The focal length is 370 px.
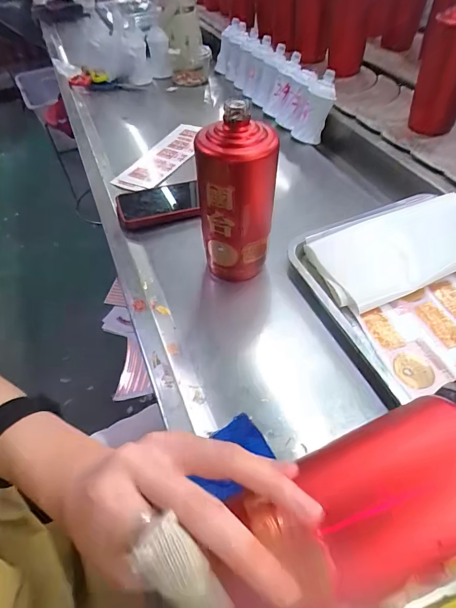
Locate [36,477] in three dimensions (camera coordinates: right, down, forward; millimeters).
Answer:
(-123, 111, 235)

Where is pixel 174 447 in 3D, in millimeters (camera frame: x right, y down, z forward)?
(-30, 80, 205)

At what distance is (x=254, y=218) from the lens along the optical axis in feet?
1.25

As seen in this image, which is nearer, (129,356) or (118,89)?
(129,356)

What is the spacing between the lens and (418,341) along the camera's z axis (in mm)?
407

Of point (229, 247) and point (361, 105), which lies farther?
point (361, 105)

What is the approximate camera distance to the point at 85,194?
1.86 metres

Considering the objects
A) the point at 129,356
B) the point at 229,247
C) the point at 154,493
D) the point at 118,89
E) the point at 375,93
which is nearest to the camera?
the point at 154,493

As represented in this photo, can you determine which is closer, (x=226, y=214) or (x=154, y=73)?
(x=226, y=214)

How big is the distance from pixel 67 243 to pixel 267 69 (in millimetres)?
1077

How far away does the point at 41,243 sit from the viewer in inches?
63.12

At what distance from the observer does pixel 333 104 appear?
2.360 feet

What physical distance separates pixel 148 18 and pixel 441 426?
1.30m

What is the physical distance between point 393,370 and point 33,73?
2521mm

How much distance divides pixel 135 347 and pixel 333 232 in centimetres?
43.7

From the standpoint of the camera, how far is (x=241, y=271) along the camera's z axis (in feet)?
1.52

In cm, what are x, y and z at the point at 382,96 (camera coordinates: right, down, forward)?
(33.9, -45.5, 80.9)

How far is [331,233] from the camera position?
487mm

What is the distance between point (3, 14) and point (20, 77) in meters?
0.33

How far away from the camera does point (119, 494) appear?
17.9cm

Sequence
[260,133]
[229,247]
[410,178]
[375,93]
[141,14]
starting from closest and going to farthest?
[260,133], [229,247], [410,178], [375,93], [141,14]

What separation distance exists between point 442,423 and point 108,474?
186mm

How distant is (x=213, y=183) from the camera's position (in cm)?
36.8
